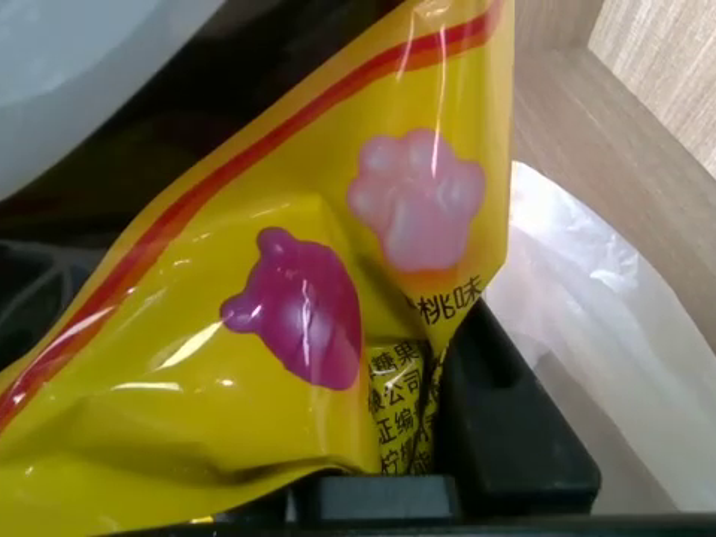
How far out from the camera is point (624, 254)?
0.194 m

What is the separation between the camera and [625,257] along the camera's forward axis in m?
0.194

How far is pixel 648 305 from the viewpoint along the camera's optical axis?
0.190m

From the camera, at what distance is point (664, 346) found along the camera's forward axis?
0.628ft

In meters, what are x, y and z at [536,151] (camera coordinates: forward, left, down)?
(0.378, -0.134, -0.088)

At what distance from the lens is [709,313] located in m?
0.287

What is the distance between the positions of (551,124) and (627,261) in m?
0.242

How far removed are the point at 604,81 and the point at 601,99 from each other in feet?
0.089

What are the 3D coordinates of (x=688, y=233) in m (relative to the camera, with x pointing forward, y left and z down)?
(0.324, -0.209, -0.022)

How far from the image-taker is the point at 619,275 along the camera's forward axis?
7.61 inches

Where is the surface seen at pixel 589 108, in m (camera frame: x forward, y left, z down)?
(0.418, -0.192, -0.133)

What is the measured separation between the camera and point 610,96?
1.405 ft

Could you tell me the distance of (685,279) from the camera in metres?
0.301

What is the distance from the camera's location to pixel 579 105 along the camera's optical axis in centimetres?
42.1

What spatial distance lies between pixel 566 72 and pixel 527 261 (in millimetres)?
307
